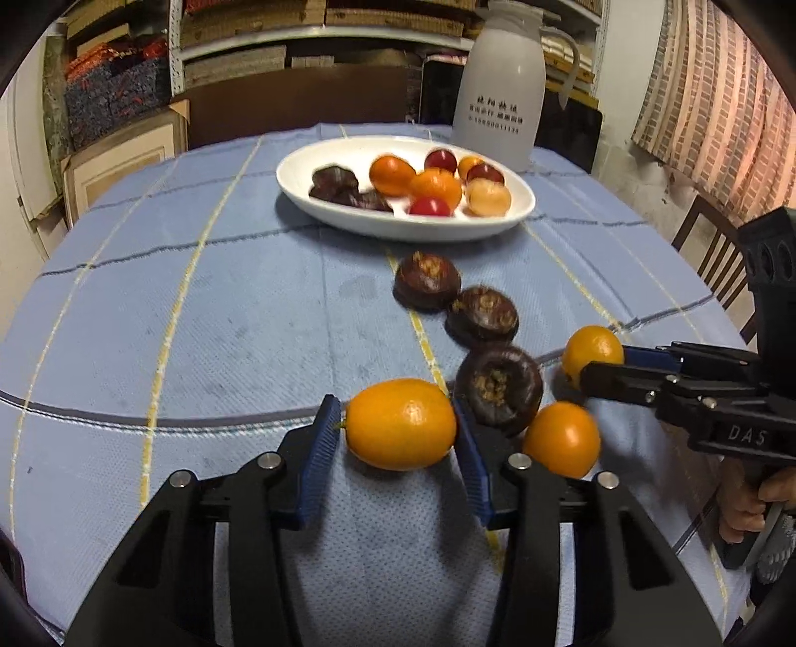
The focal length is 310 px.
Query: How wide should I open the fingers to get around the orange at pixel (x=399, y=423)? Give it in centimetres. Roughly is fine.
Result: Approximately 4 cm
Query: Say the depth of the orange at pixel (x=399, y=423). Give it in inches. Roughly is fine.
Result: Approximately 4 in
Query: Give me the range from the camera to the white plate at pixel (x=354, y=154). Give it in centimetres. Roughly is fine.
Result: Approximately 34 cm
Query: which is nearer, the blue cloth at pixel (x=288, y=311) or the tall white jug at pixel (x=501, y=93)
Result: The blue cloth
